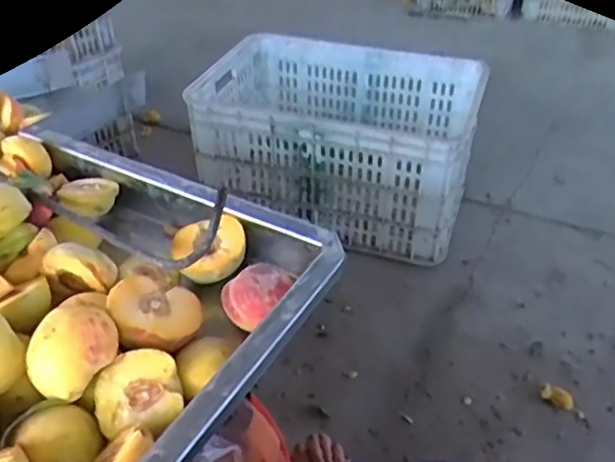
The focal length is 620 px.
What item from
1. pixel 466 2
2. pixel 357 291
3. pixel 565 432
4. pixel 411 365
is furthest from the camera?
pixel 466 2

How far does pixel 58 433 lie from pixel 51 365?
4.5 cm

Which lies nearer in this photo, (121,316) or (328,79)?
(121,316)

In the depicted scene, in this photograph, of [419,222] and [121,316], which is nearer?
[121,316]

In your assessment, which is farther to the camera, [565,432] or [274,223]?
[565,432]

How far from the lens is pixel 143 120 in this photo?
1512mm

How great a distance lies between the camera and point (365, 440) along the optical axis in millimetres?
864

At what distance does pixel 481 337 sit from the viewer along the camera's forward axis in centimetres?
100.8

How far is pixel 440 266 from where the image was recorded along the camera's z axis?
1.126 meters

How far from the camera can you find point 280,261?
0.574 meters

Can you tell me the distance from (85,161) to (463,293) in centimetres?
67.6

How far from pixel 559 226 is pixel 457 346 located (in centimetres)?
34.4

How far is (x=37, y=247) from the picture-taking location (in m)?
0.543

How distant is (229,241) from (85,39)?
87.2 cm

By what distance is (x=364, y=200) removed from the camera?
1092 millimetres

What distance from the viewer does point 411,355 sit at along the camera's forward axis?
973 mm

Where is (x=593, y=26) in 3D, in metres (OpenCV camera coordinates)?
(0.824, -0.587, 1.789)

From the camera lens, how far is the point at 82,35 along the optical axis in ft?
4.045

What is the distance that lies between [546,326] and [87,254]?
0.763 meters

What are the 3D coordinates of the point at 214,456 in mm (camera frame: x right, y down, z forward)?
(-92, 223, 615)

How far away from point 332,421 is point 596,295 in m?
0.506

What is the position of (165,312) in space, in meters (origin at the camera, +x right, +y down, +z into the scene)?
(-0.111, 0.064, 0.487)

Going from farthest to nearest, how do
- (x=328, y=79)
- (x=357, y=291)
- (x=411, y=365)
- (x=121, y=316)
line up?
(x=328, y=79) → (x=357, y=291) → (x=411, y=365) → (x=121, y=316)
